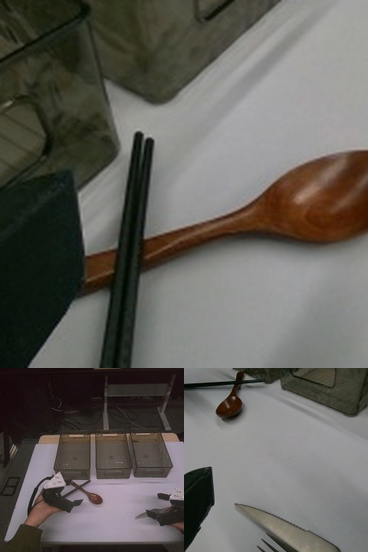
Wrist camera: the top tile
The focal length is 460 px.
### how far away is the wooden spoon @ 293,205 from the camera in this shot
190 mm

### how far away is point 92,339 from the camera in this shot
183 mm

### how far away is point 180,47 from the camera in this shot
233 mm

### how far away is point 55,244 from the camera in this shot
84 mm

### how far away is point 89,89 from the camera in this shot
193 mm

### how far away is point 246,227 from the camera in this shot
190 mm

